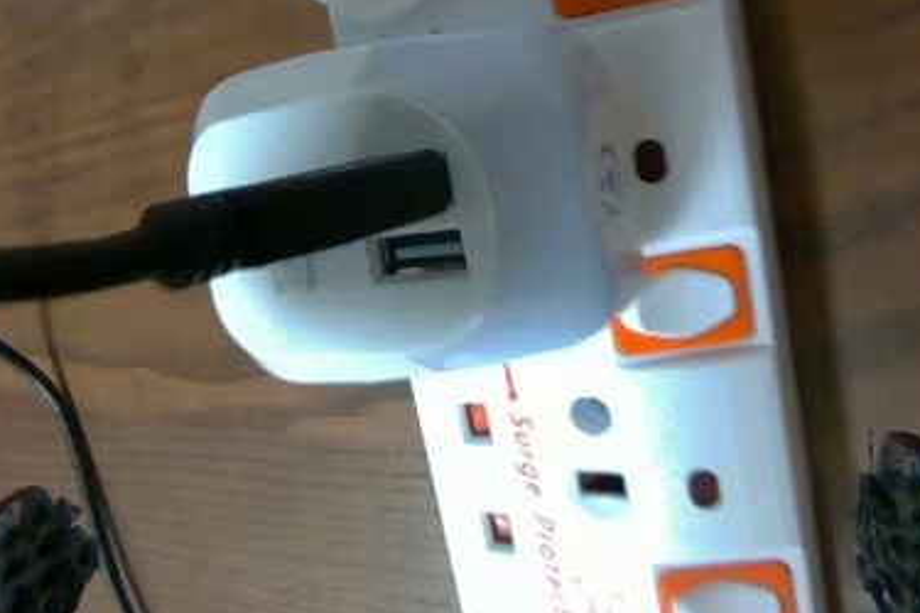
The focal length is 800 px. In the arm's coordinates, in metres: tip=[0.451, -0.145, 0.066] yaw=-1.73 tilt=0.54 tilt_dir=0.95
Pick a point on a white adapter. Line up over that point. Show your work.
White adapter: at (479, 288)
Spot straight below the gripper: (567, 394)
Gap right in the picture ≈ -0.001 m
Gap up in the picture ≈ 0.026 m
Picture right, in the arm's axes = (cos(yaw), sin(yaw)) = (cos(-1.73), sin(-1.73)) = (-0.159, -0.987)
Picture up, in the arm's axes = (-sin(yaw), cos(yaw)) = (0.987, -0.159)
Move = gap right × picture right + gap up × picture up = -0.001 × (-0.159, -0.987) + 0.026 × (0.987, -0.159) = (0.026, -0.003) m
New position = tip + move = (0.451, -0.145) + (0.026, -0.003) = (0.477, -0.148) m
Distance to move = √(0.026² + (-0.003)²) = 0.026 m
Lined up before moving (within 0.02 m)? 0.026 ≥ 0.02, so no
